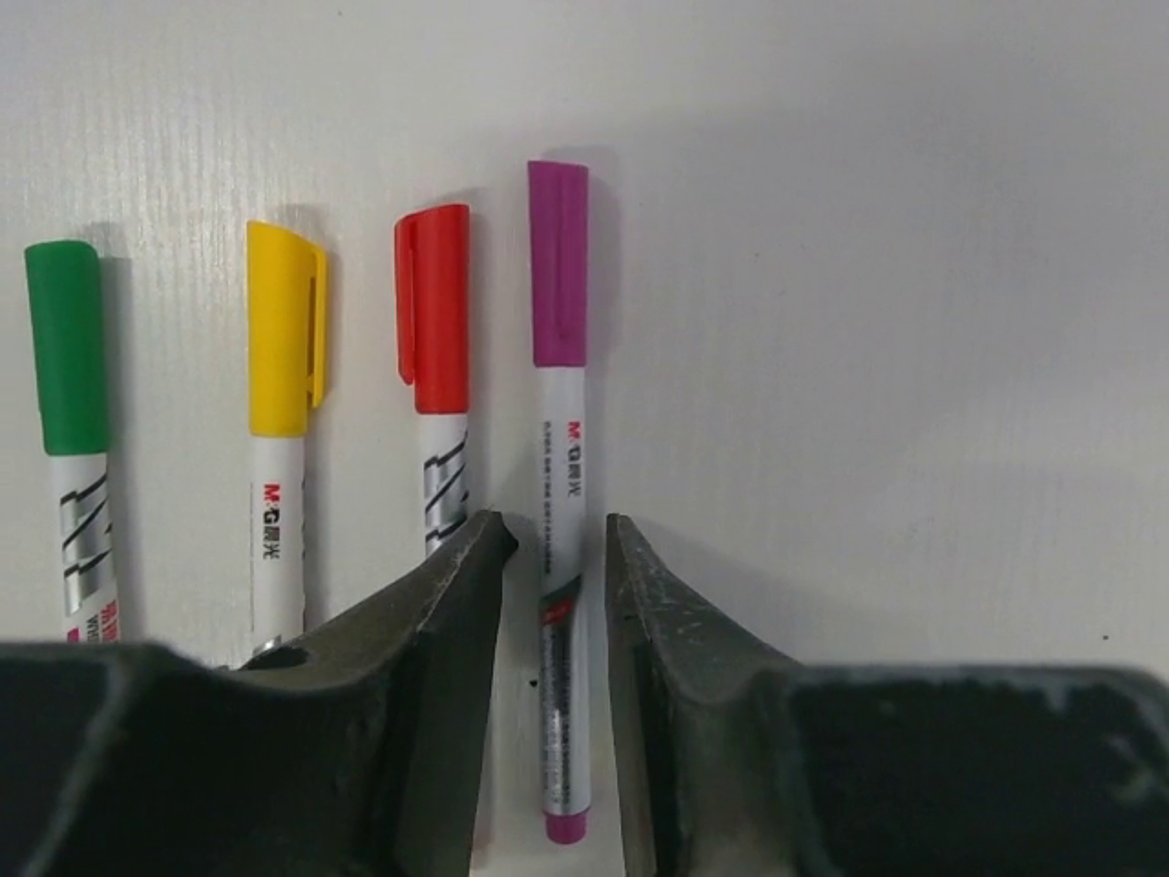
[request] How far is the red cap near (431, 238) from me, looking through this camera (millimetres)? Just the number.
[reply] 137
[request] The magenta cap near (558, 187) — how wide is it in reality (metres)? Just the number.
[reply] 0.01
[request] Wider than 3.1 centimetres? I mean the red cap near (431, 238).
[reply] No
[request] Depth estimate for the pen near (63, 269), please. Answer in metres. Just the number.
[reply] 0.14
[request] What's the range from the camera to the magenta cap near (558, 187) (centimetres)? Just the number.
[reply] 14
